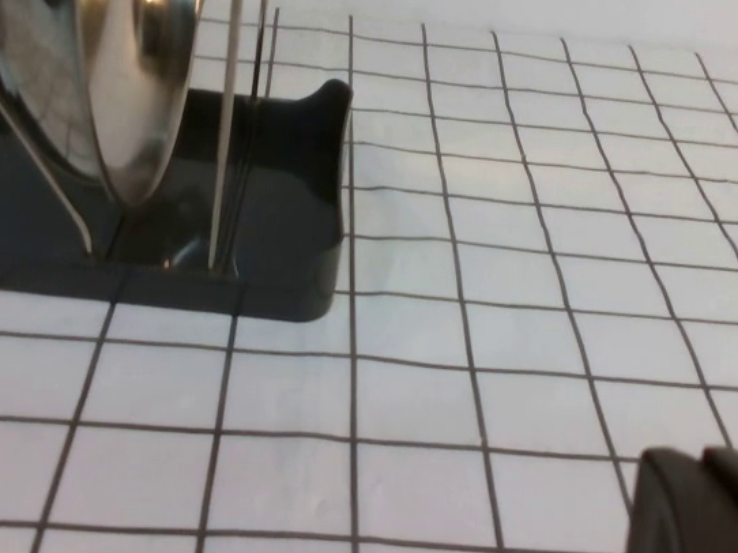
the point at (444, 41) vs the point at (83, 72) depth delta (mm) = 318
lens-to-rack @ (287, 214) distance (mm) = 400
depth of the point at (699, 229) (mm) = 438
d(the point at (83, 72), the rack @ (287, 214)) (mm) = 167
the point at (699, 229)–the point at (733, 354) distance (mm) = 92
the point at (733, 354) depth value (mm) = 368
the point at (33, 474) depth from viewpoint (mm) = 275
